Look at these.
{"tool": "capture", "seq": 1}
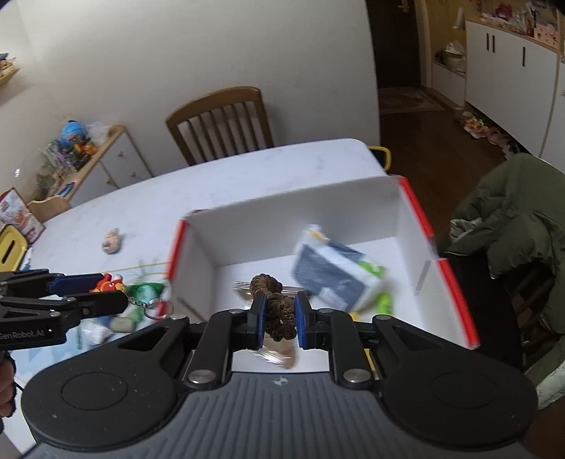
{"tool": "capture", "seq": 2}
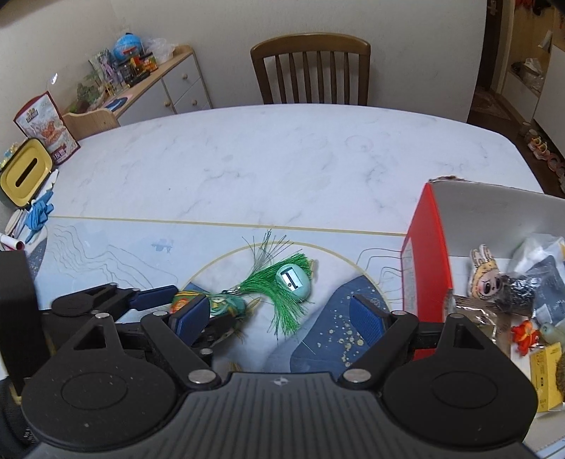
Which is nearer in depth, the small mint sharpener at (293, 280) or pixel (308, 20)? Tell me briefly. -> Should be the small mint sharpener at (293, 280).
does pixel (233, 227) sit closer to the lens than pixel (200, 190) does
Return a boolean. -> true
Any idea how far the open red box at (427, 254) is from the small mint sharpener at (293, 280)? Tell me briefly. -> Somewhere around 12.8 cm.
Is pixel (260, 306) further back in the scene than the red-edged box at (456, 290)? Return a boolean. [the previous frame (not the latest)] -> false
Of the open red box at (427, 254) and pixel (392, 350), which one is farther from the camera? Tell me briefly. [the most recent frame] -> The open red box at (427, 254).
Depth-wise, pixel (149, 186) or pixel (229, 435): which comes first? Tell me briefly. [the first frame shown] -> Pixel (229, 435).
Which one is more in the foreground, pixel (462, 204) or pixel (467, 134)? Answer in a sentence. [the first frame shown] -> I'd say pixel (462, 204).
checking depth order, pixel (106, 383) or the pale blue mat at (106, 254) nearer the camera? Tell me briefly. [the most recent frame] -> Going with pixel (106, 383).
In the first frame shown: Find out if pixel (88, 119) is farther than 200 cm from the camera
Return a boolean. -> false
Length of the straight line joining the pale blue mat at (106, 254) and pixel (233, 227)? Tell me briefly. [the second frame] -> Estimated: 21.1 cm.
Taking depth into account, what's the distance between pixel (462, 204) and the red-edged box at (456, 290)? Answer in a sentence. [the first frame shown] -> I get 60.0 cm.
